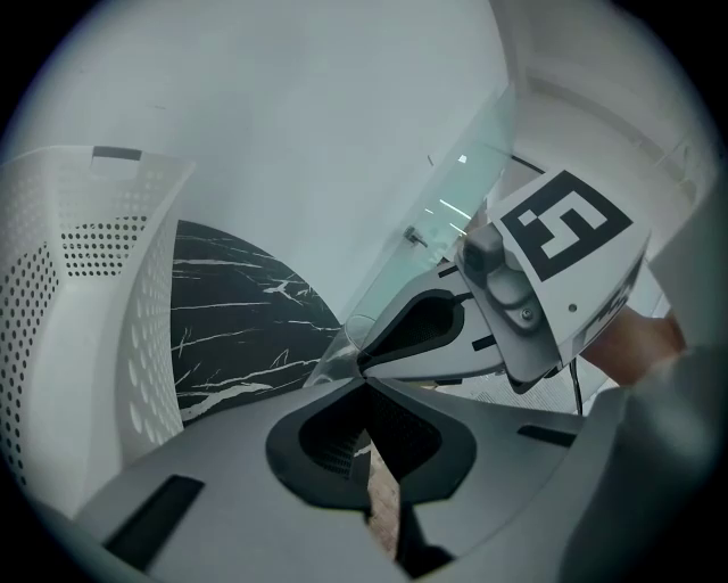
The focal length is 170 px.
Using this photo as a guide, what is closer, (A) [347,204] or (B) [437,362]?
(B) [437,362]

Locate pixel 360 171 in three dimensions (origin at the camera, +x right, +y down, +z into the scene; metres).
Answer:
(-0.018, -0.487, 0.604)

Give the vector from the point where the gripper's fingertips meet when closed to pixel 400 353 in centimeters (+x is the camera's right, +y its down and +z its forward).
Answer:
(1.8, -1.0, 0.7)

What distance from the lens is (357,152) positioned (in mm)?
541

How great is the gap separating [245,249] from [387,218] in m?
0.70

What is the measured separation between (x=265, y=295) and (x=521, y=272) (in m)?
0.41

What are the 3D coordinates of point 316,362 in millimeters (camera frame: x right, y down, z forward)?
(-87, 129, 296)

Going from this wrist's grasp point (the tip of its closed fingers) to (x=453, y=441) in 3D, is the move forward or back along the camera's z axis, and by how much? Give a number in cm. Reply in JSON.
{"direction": "back", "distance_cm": 6.9}

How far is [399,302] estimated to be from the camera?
0.14 m

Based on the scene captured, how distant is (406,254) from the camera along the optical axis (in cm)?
102.2

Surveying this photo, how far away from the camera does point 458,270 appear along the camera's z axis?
0.398ft

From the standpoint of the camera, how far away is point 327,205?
24.63 inches

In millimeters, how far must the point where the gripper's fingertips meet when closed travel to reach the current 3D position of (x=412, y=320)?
54

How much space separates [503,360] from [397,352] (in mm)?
69

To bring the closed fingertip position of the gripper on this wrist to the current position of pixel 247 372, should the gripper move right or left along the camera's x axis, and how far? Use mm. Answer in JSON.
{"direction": "left", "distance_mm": 176}

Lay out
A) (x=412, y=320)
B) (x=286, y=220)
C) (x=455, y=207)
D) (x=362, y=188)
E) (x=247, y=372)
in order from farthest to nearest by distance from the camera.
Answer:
(x=455, y=207)
(x=362, y=188)
(x=286, y=220)
(x=247, y=372)
(x=412, y=320)

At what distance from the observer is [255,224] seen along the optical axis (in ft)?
1.65

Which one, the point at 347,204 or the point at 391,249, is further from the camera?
the point at 391,249

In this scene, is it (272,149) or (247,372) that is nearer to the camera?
(247,372)

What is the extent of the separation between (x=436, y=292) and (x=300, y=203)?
1.999ft

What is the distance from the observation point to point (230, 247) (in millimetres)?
392

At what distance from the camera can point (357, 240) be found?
0.85 metres

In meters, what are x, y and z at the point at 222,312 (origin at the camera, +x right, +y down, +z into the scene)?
(-0.249, 0.035, 0.249)

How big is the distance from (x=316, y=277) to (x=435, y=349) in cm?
79.6

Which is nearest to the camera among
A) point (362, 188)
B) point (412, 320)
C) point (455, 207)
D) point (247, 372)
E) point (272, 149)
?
point (412, 320)

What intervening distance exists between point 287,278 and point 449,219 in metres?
1.21

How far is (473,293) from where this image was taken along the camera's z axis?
0.10 meters
